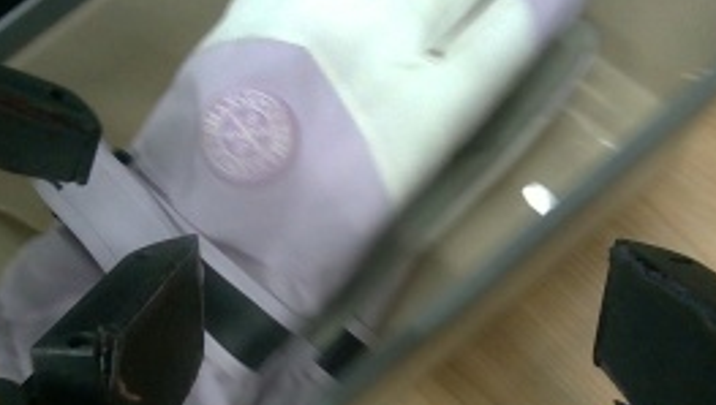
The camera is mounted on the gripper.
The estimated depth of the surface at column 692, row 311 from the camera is 3.0 in.
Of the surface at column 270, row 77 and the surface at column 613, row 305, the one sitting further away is the surface at column 270, row 77.
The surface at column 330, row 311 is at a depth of 7.3 in.
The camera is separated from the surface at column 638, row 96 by 9.6 in.
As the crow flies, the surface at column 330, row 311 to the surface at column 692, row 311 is 4.8 in.
